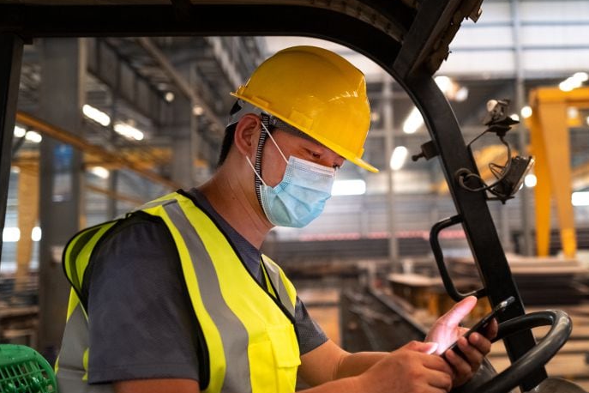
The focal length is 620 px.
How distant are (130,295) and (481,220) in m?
1.03

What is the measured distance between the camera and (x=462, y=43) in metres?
17.7

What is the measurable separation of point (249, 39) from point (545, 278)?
10.4 m

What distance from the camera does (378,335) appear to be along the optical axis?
8084 millimetres

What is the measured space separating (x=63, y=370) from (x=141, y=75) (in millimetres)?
11577

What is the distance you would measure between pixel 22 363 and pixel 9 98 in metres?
0.70

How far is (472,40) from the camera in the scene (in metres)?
17.6

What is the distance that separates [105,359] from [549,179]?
37.4 feet

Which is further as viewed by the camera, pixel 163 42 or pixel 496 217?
pixel 496 217

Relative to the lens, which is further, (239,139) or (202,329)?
(239,139)

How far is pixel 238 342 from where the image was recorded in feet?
4.16

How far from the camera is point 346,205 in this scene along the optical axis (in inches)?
1134

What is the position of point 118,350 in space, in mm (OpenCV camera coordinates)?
(-312, 275, 1141)

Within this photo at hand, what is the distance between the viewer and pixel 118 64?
1080cm

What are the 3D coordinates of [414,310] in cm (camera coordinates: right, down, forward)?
(202, 191, 1033)

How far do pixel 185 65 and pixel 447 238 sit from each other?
1738cm

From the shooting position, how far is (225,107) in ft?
55.3

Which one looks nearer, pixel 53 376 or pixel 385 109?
pixel 53 376

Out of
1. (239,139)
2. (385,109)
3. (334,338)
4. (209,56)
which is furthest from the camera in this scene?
(385,109)

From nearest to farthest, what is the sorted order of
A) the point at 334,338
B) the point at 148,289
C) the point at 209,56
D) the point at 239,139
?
the point at 148,289
the point at 239,139
the point at 334,338
the point at 209,56

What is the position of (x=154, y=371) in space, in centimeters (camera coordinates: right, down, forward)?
(-25, 31, 112)

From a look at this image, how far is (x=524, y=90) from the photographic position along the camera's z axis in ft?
58.9

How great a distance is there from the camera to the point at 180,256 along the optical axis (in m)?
1.27
